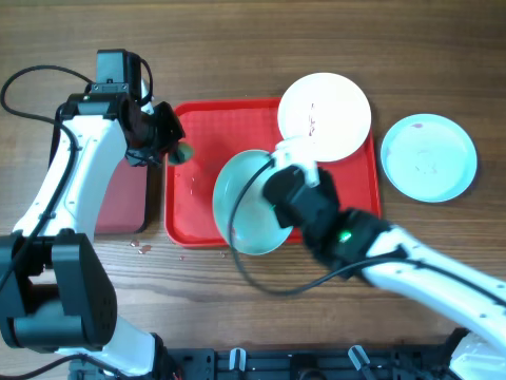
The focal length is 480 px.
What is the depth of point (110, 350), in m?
0.546
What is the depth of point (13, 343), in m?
0.457
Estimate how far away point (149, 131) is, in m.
0.704
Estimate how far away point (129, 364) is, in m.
0.617
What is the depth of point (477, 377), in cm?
62.6
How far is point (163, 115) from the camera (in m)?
0.758
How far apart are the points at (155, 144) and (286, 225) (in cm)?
23.6
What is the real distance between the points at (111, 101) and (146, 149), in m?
0.158
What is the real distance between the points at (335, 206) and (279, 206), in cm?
7.0
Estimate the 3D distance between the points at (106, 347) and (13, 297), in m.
0.130
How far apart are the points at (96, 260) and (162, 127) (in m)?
0.337
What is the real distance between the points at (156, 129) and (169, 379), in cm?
37.8
